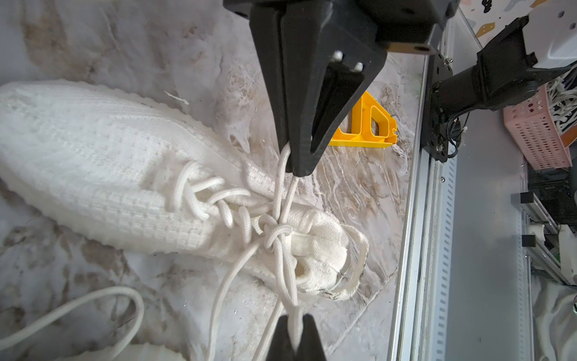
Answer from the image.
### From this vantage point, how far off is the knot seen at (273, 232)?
It's 12.8 cm away.

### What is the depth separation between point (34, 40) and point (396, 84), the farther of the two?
By about 21.2 cm.

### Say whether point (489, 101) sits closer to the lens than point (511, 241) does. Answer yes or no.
Yes.

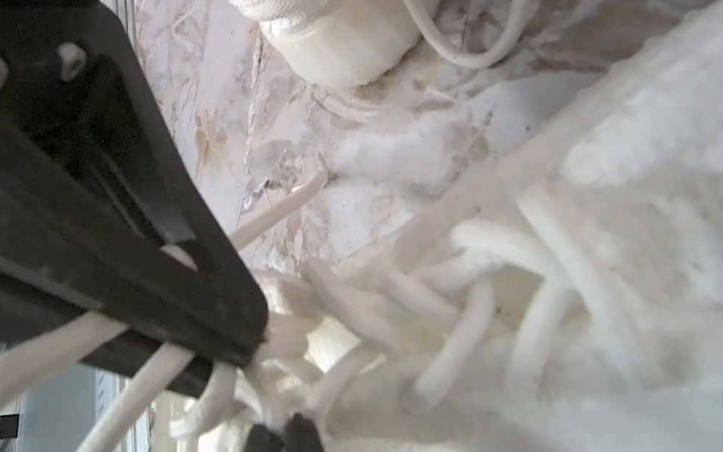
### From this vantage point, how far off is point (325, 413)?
It's 10.5 cm away.

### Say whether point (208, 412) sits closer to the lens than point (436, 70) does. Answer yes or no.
Yes.

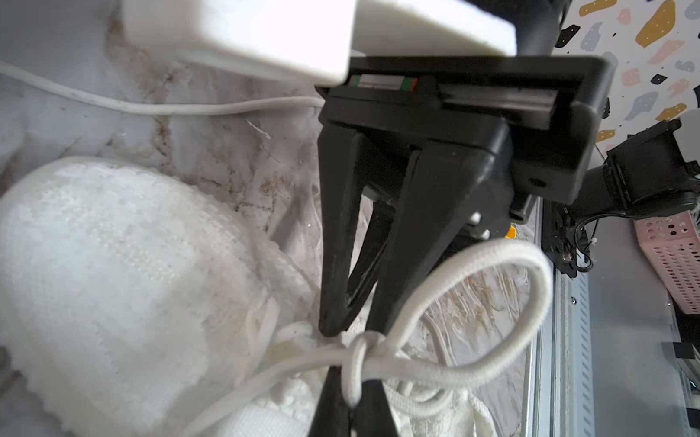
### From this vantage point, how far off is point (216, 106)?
It's 16.7 cm away.

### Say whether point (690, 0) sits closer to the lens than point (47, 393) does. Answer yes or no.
No.

